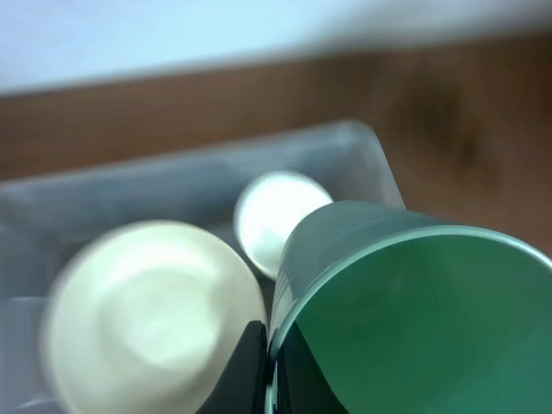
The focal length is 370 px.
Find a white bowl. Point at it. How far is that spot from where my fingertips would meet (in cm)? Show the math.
Where the fingertips would meet: pixel (273, 340), depth: about 9.5 cm
White bowl: pixel (283, 196), depth: about 44.8 cm
Ahead = object depth - fingertip depth = 44.8 - 9.5 = 35.3 cm
Right of the fingertips: about 0.9 cm
Down from the fingertips: about -4.8 cm
Straight-line distance = sqrt(ahead^2 + right^2 + down^2) = sqrt(35.3^2 + 0.9^2 + (-4.8)^2) = 35.6 cm
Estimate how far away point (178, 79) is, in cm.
55.4
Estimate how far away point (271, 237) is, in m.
0.46
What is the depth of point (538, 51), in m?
0.73
